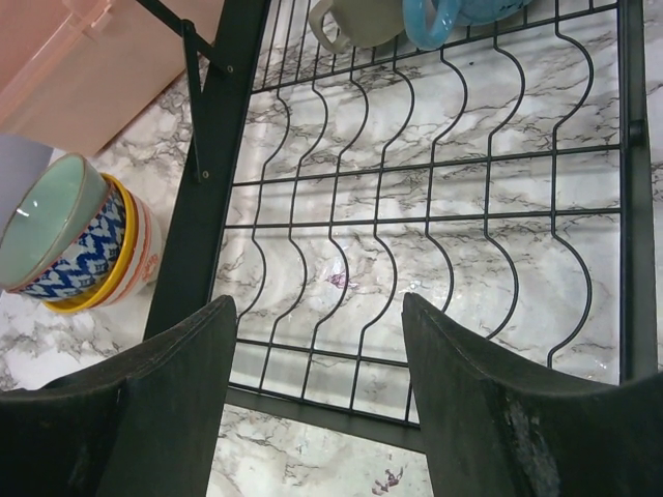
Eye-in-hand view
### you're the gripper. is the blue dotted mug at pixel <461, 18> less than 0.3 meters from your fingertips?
Yep.

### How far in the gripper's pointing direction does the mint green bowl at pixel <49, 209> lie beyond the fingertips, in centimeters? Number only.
18

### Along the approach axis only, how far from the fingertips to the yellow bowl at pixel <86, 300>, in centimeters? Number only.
10

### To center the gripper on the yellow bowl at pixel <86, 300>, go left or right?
left

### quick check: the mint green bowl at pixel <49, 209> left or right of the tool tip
left

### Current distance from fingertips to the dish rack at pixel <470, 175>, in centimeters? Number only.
17

